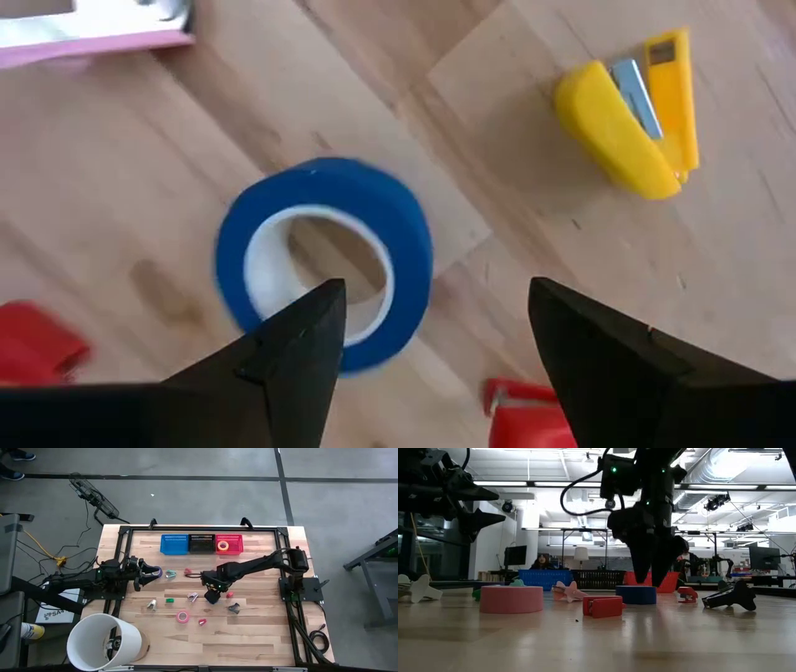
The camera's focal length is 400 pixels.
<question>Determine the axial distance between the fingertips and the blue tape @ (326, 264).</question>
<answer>3cm</answer>
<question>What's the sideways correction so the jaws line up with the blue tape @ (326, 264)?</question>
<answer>Left: 4cm</answer>
